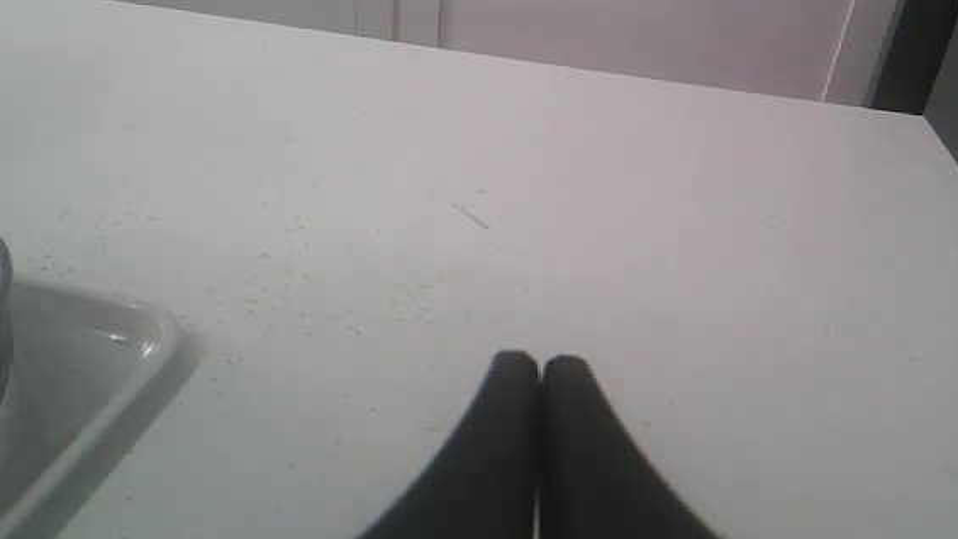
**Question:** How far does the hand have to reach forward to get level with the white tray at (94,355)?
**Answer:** 0.225 m

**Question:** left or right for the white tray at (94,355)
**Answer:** left

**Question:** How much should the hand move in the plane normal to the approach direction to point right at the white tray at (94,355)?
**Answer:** left 0.194 m, down 0.126 m

